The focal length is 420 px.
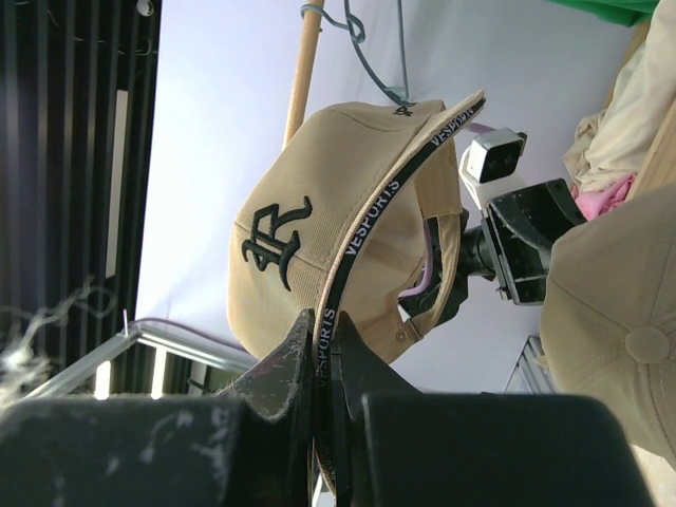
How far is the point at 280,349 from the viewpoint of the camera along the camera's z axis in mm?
102

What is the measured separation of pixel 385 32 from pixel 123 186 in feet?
7.451

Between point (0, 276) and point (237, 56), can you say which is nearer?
point (237, 56)

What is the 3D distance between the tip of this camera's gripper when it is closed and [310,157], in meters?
0.058

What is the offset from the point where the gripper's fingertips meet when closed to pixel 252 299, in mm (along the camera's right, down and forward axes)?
(-29, -4, 11)

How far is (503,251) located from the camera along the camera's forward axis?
0.362 metres

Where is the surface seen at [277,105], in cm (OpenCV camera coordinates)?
(-12.3, -30.9, 84.0)

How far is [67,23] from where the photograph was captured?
1.871 metres

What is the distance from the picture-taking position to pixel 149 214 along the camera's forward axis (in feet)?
3.237

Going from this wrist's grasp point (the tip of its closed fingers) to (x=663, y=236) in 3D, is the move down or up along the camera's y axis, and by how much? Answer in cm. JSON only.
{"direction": "up", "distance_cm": 3.1}

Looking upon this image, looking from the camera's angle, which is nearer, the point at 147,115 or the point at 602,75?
the point at 602,75

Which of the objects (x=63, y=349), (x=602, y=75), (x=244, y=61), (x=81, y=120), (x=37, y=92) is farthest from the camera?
(x=63, y=349)

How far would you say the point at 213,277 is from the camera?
99.7 centimetres

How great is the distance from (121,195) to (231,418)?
9.441ft

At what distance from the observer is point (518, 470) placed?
31 millimetres

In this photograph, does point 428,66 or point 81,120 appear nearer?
point 428,66

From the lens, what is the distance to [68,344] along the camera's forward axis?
2.463 meters

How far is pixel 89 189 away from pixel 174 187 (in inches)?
66.25

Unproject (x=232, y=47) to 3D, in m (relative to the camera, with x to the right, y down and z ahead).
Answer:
(-0.211, -0.421, 0.824)

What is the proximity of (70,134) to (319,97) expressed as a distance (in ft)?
5.959

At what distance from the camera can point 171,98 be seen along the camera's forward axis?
887 mm

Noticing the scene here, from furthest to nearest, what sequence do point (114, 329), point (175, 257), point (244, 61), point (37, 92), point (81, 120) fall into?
1. point (114, 329)
2. point (81, 120)
3. point (37, 92)
4. point (175, 257)
5. point (244, 61)

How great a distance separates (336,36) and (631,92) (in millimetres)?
499

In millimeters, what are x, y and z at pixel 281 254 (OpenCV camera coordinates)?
(-20, -1, 146)

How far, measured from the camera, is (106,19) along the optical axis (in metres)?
2.063

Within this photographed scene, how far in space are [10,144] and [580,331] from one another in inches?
88.56

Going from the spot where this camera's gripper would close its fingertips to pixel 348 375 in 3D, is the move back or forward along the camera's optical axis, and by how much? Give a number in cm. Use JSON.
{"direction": "back", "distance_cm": 6.3}
